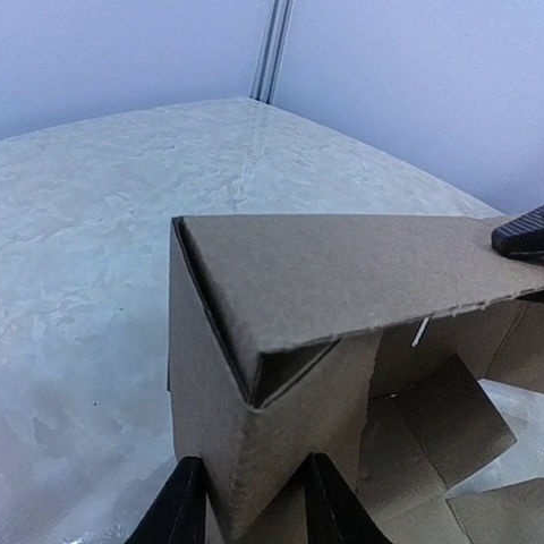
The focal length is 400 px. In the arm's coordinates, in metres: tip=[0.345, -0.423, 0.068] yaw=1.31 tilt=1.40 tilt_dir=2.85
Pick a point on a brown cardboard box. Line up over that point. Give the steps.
Brown cardboard box: pixel (294, 308)
Going straight down, the gripper lands at: (253, 470)
Gap right in the picture ≈ -0.003 m
Gap up in the picture ≈ 0.000 m
Picture right, in the arm's axes = (cos(yaw), sin(yaw)) = (cos(1.31), sin(1.31)) = (0.258, 0.966)
Picture up, in the arm's axes = (-sin(yaw), cos(yaw)) = (-0.966, 0.258)
Move = gap right × picture right + gap up × picture up = -0.003 × (0.258, 0.966) + 0.000 × (-0.966, 0.258) = (-0.001, -0.003) m
Target = tip + move = (0.345, -0.423) + (-0.001, -0.003) = (0.344, -0.426) m
Distance to move = √((-0.001)² + (-0.003)²) = 0.003 m
Lined up to begin with (within 0.02 m)? 0.003 < 0.02, so yes
